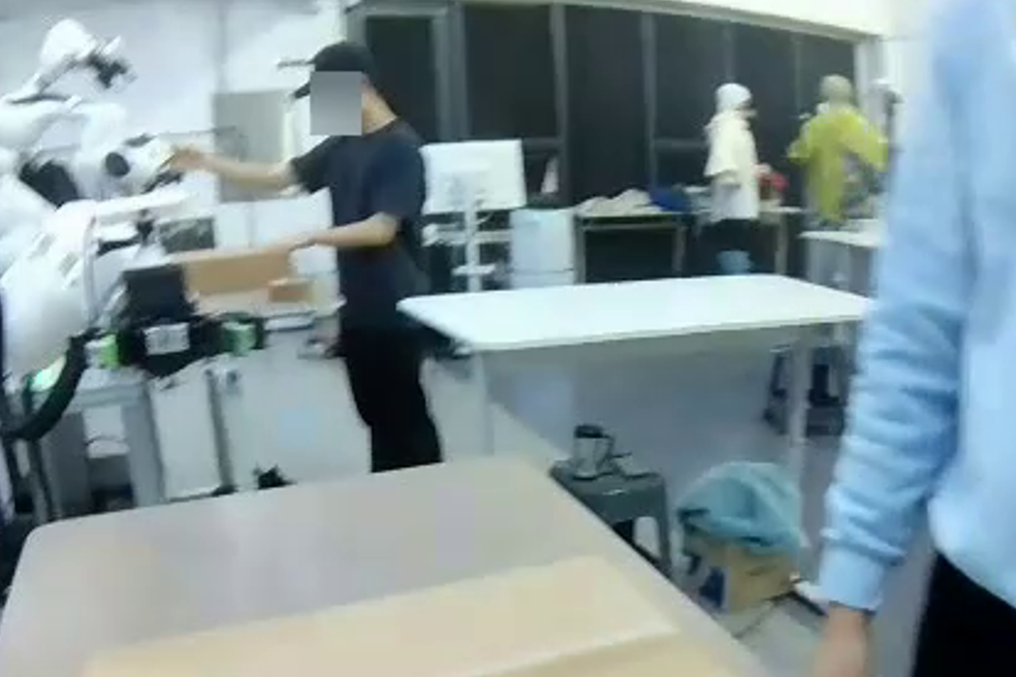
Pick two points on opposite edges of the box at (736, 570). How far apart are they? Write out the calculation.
Actual size ≈ 18.2 cm
Edge pixels: (727, 611), (743, 546)
Apparent size = √((743 − 727)² + (611 − 546)²) = 67 px
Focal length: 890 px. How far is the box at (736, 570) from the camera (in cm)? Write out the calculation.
Distance from the camera = focal length × actual size ÷ apparent size = 890 × 18.2 ÷ 67 = 241.8 cm
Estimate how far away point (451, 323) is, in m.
1.904
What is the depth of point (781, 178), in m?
5.262
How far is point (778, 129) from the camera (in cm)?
536.2
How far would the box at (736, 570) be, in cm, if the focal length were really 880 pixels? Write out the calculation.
Distance from the camera = focal length × actual size ÷ apparent size = 880 × 18.2 ÷ 67 = 239.0 cm
